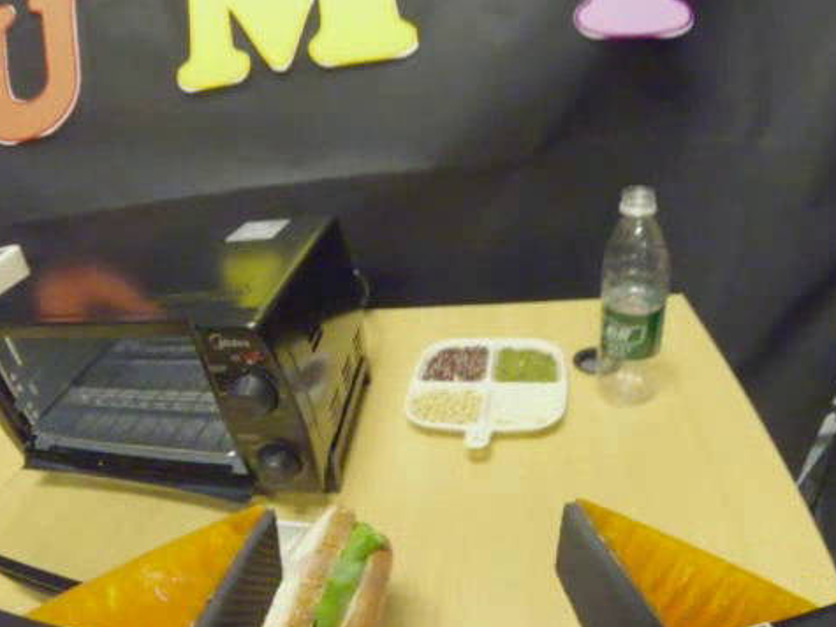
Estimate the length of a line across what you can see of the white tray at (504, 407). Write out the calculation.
Physical span ≈ 15.9 cm
Edges: (407, 394), (567, 394)
Span in pixels = 567 − 407 = 160 px
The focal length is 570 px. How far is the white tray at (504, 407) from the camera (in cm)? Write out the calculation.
Depth = focal length × physical span / span in pixels = 570 × 15.9 / 160 = 56.6 cm
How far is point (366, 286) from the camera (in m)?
0.826
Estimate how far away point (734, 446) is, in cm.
43.2
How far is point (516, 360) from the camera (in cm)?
59.9
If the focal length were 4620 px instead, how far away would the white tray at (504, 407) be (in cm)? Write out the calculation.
Depth = focal length × physical span / span in pixels = 4620 × 15.9 / 160 = 459.1 cm
